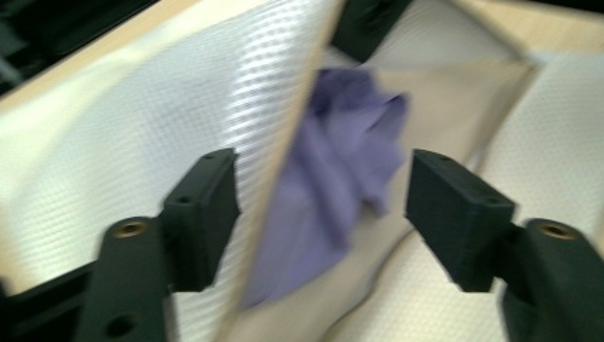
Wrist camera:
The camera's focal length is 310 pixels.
Query: Does pixel 544,118 appear deeper in the image than pixel 485,309?
(A) No (B) Yes
Result: B
Query: whats closer to the camera pixel 272,16 or pixel 596,213
(A) pixel 272,16 (B) pixel 596,213
Result: A
Query: camera to pixel 138,262 distance pls
(A) 15 mm (B) 59 mm (C) 30 mm
Result: B
Query: distance from camera to pixel 457,116?
(A) 261 mm (B) 127 mm
Result: A
Query: Camera distance of pixel 277,54?
(A) 79 mm (B) 376 mm (C) 133 mm (D) 223 mm
Result: C
